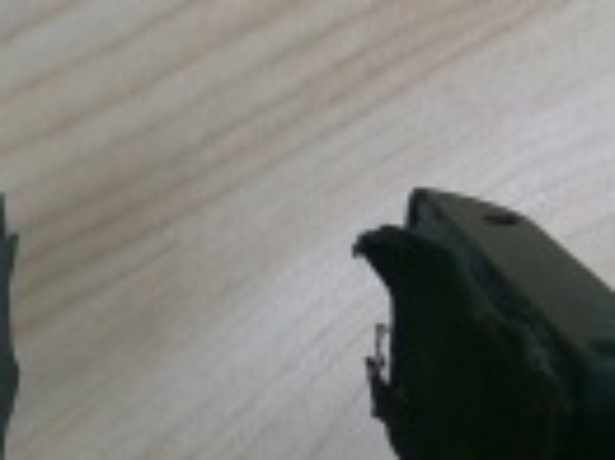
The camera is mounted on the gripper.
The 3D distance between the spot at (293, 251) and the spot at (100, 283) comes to 0.030 meters.
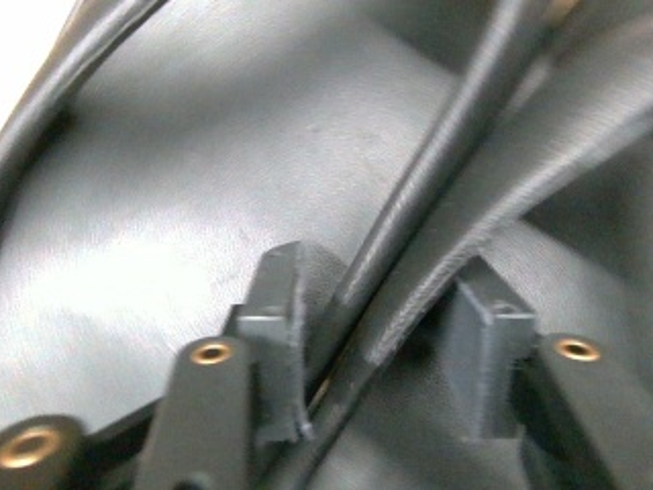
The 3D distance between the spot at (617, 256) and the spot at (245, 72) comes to 0.114 meters.
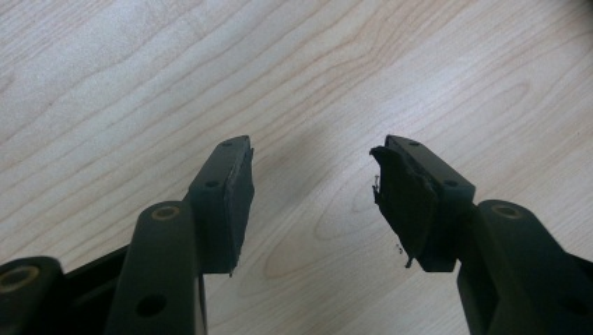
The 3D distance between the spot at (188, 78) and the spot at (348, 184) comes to 0.085 meters.
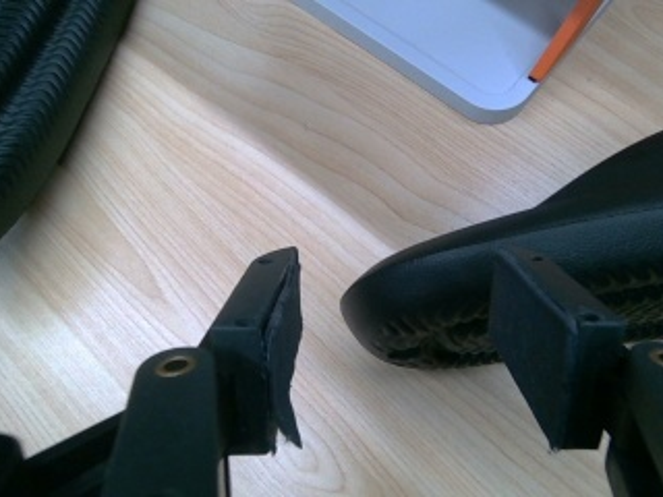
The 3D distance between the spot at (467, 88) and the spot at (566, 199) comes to 0.121 meters.
